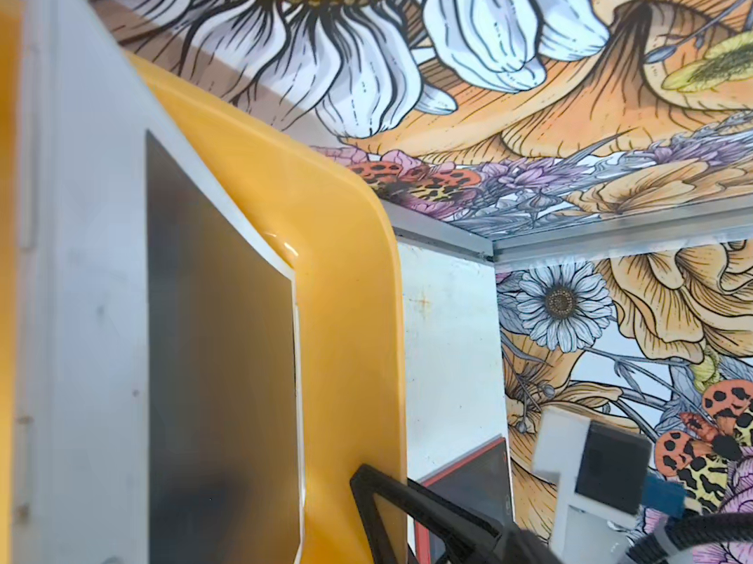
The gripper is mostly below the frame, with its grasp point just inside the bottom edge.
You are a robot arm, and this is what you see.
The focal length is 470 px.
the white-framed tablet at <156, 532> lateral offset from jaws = 3.4 centimeters to the left
